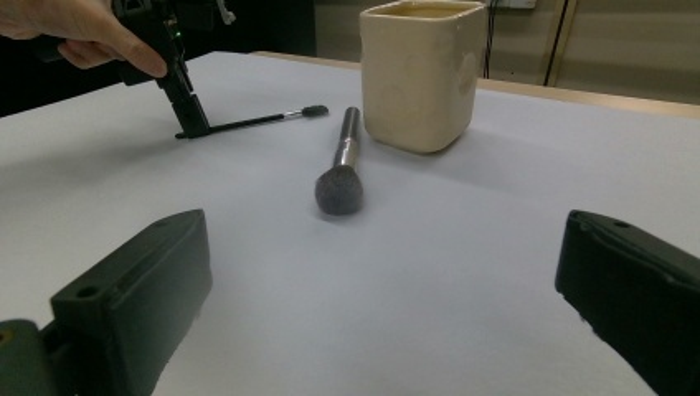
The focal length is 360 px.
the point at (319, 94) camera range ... 44.6 cm.
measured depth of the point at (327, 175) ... 25.0 cm.
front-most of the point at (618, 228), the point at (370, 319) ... The point at (618, 228).
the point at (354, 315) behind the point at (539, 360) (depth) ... 2.7 cm.
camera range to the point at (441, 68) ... 26.0 cm.
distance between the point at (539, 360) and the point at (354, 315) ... 8.6 cm.
